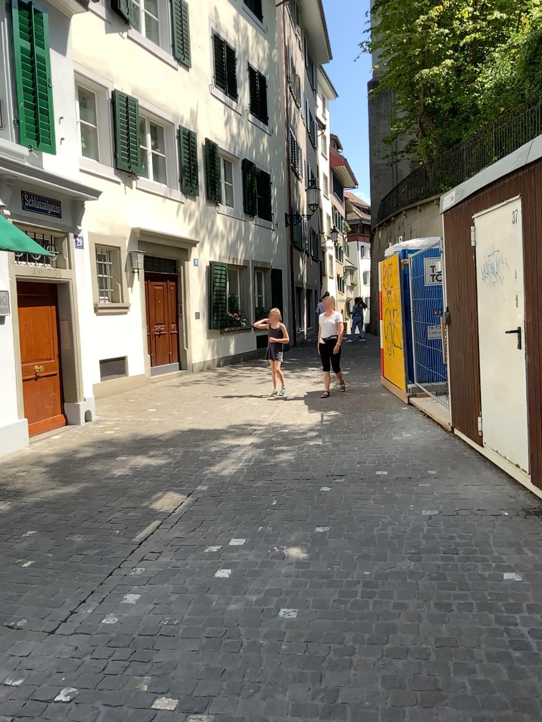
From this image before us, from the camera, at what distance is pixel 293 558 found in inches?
142

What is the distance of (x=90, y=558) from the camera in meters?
3.77

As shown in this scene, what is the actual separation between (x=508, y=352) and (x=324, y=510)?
1847mm

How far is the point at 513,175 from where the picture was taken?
4.33 meters

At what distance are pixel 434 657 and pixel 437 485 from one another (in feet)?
7.56

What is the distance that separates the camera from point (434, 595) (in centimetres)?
305

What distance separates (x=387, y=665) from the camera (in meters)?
2.50

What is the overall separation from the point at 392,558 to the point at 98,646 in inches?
65.9

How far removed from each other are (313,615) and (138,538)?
156 centimetres

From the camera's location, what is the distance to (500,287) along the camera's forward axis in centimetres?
468

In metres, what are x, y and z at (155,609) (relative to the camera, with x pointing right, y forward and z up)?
(-0.60, 3.11, -1.30)

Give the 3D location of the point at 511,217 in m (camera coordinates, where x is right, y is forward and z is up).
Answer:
(1.73, 4.35, 1.03)

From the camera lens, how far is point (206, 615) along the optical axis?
119 inches

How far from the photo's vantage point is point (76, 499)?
4.87 m

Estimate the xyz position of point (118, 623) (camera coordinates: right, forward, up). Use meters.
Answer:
(-0.77, 3.00, -1.32)

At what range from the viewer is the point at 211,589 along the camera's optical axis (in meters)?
3.28
